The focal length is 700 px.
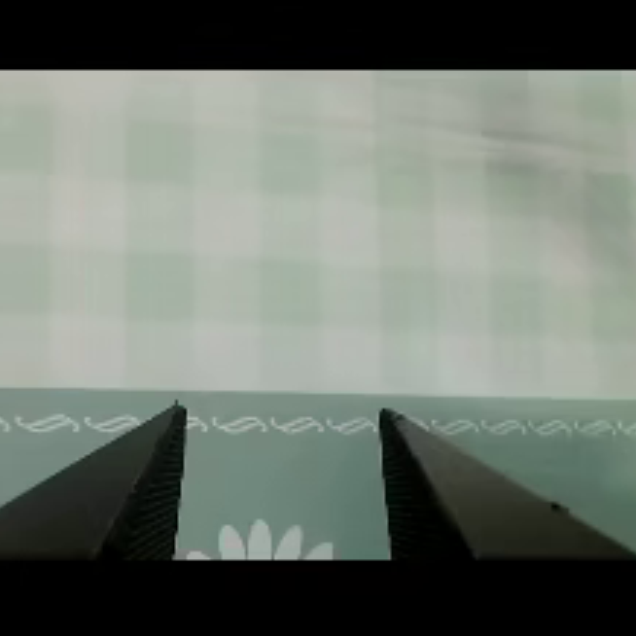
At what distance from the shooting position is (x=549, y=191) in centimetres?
48.5

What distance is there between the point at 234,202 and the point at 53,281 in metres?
0.11

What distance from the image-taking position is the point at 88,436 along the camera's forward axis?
371 mm

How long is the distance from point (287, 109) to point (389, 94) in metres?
0.07

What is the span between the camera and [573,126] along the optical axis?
498 mm

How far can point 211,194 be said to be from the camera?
41.1 centimetres

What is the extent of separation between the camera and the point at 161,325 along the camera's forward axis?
392 mm

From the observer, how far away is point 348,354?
0.42 m

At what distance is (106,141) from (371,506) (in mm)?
262

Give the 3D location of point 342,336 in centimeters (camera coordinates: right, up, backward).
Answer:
(1.5, -1.1, -42.4)

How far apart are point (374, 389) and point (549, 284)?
146mm

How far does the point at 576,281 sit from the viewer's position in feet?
1.58

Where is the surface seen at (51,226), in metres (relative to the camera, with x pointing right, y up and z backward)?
(-0.146, 0.050, -0.380)

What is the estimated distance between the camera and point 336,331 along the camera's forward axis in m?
0.42

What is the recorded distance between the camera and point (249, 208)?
41.7cm

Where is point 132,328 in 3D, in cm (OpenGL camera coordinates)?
(-10.3, -0.6, -38.6)

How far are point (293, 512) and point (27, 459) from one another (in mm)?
147

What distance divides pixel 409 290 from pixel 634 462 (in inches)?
7.74
